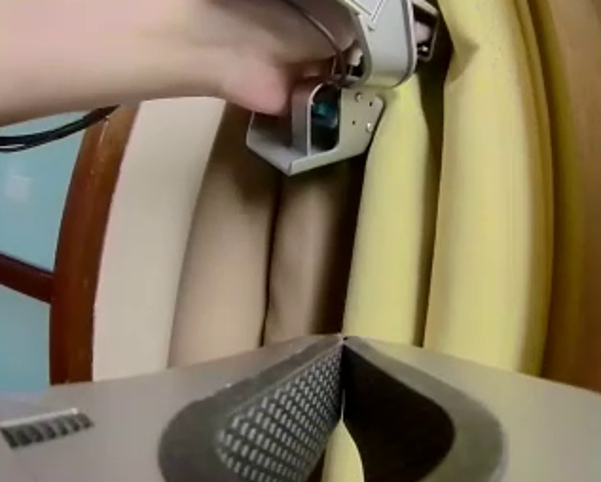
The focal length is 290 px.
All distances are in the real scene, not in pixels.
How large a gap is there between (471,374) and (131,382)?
9.7cm

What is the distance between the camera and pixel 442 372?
0.259 feet

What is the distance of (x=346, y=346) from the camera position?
10.3 centimetres

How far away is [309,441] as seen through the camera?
0.320ft

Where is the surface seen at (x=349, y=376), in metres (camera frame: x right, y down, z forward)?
(0.017, 0.051, 0.105)

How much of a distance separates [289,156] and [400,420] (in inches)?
5.33

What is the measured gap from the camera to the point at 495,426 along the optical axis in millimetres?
51

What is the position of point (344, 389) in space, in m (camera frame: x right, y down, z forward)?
(0.016, 0.059, 0.109)

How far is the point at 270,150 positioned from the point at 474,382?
0.149 m

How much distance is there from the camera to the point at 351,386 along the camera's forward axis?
104 millimetres

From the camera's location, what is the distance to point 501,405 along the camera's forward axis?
5.8 centimetres

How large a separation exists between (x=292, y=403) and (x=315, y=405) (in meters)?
0.016

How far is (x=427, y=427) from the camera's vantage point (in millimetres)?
66

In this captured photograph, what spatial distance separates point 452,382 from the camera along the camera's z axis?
0.238 ft

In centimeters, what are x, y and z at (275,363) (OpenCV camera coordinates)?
(-0.8, 3.9, 9.2)

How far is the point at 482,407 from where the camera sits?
59mm
